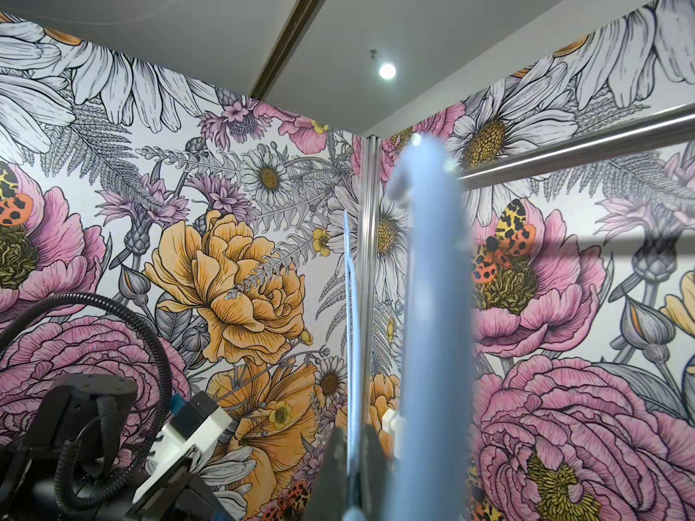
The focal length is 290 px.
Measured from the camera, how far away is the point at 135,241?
54.4 cm

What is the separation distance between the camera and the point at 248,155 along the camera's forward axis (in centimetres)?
65.0

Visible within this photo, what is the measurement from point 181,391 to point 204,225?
316mm

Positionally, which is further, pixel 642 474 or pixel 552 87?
pixel 552 87

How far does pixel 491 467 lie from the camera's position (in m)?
0.497

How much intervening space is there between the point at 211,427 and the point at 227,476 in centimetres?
47.3

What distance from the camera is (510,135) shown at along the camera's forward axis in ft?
1.700

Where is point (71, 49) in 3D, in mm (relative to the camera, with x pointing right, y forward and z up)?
(-455, 502, 324)

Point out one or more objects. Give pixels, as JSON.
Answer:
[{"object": "bare light-blue wire hanger", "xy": [349, 316]}]

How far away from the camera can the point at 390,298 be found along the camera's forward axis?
2.449 ft

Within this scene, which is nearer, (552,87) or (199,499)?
(199,499)

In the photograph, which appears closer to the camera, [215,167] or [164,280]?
[164,280]

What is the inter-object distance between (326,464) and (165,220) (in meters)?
0.615

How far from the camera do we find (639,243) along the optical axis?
14.52 inches

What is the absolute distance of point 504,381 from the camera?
0.490 m

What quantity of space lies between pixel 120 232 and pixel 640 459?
84.0 centimetres

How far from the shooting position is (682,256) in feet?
1.104

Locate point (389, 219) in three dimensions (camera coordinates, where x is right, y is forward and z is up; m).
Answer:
(0.112, 0.770, 0.099)
